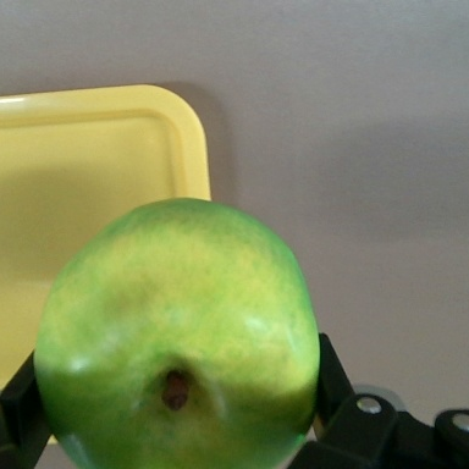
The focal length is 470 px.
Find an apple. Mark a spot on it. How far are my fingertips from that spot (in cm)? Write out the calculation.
Where the fingertips would meet: pixel (185, 349), depth: about 16.4 cm
Apple: pixel (177, 352), depth: about 11.5 cm
Forward = object depth - fingertip depth = 11.5 - 16.4 = -4.9 cm
Right of the fingertips: about 0.1 cm
Down from the fingertips: about -1.7 cm
Distance = sqrt(forward^2 + right^2 + down^2) = sqrt((-4.9)^2 + 0.1^2 + (-1.7)^2) = 5.2 cm
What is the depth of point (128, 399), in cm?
11.6
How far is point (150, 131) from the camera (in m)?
0.311
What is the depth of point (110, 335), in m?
0.114
